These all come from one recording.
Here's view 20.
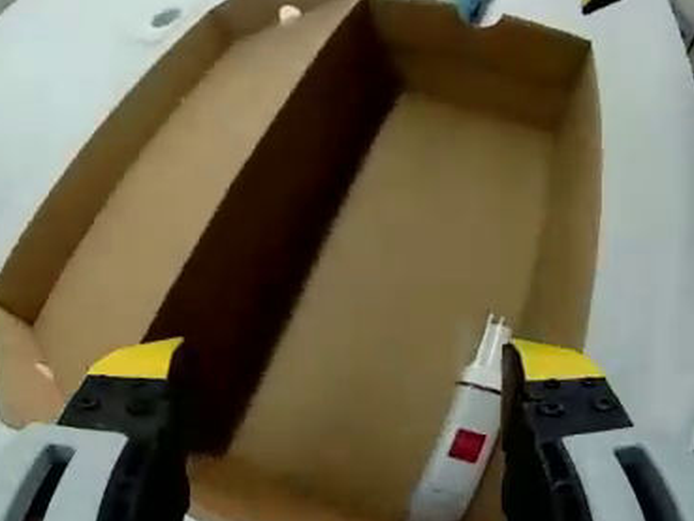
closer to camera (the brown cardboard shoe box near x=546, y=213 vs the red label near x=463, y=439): The red label
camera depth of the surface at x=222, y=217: 16.7 cm
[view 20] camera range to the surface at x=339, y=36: 20.3 cm
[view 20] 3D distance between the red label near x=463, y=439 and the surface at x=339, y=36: 22.4 cm
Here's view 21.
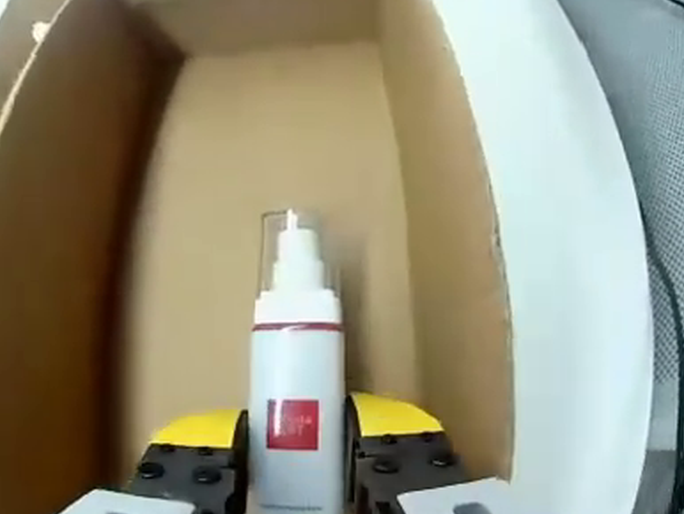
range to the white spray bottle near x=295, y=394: 10.3 cm
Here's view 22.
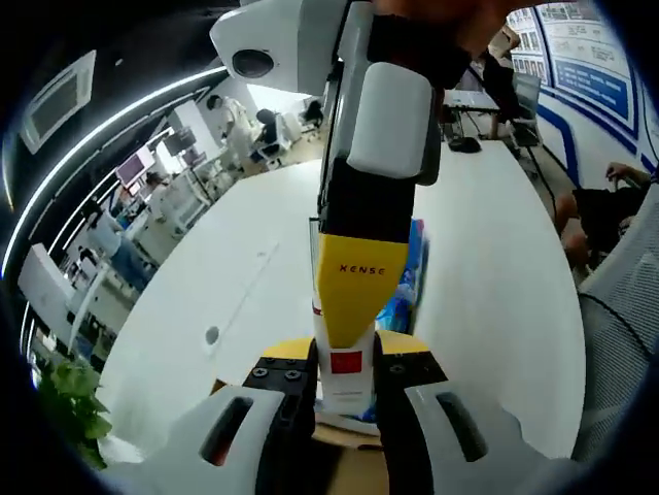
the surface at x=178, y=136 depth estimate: 255.9 cm
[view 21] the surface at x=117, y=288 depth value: 16.2 cm
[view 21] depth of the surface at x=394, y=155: 18.3 cm
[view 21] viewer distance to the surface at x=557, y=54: 21.8 cm
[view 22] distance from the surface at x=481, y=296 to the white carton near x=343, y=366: 23.1 cm
